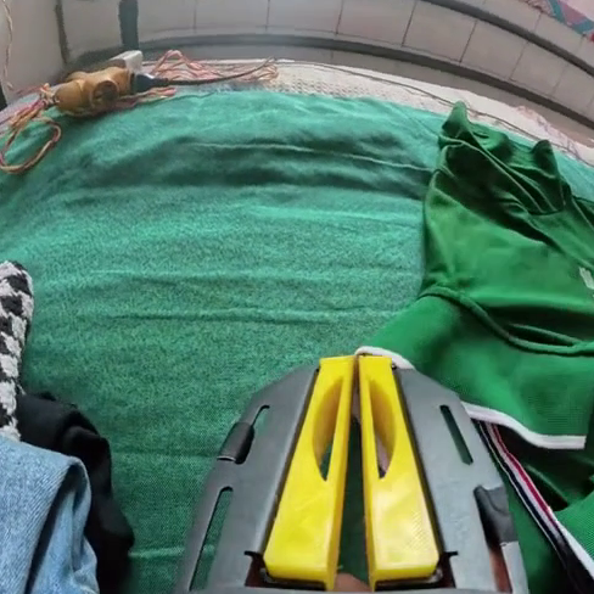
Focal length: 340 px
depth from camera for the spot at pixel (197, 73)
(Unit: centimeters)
About 48 cm
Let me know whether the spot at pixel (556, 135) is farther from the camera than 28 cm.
Yes
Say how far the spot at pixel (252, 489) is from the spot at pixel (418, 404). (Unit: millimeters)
About 52 mm
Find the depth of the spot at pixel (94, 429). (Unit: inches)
About 6 in
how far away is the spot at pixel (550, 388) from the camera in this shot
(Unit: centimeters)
About 19 cm
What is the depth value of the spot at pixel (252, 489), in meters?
About 0.07 m
